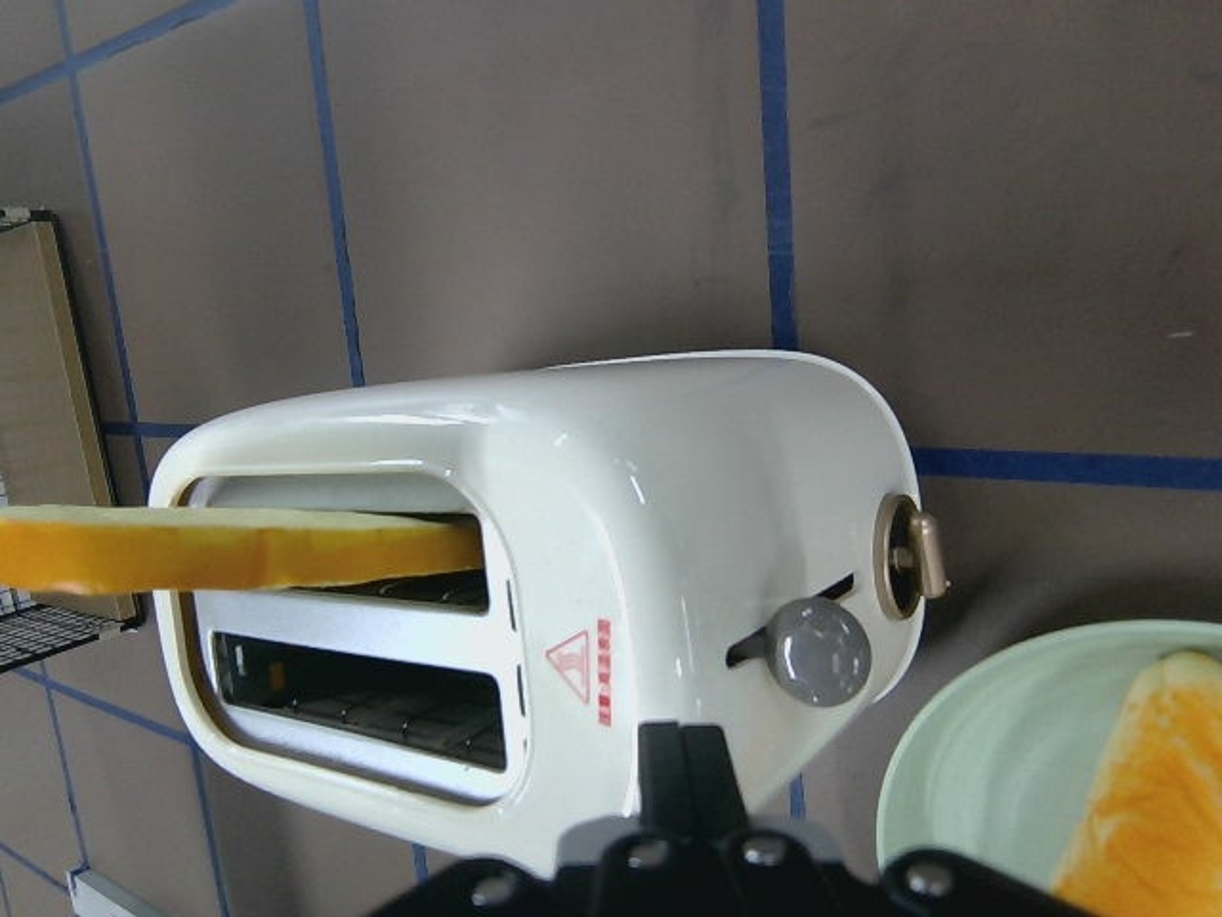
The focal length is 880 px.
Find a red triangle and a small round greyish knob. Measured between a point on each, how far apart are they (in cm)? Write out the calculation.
Red triangle: pixel (569, 658), depth ≈ 20.2 cm
Small round greyish knob: pixel (816, 658), depth ≈ 19.3 cm
Offset in the image plane ≈ 5.4 cm
Depth offset = 20.2 - 19.3 = 0.9 cm
Distance = sqrt(offset in the image plane^2 + depth offset^2) = sqrt(5.4^2 + 0.9^2) = 5.5 cm
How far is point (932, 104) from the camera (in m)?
0.289
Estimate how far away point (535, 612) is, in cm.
20.6
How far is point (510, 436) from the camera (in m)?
0.203
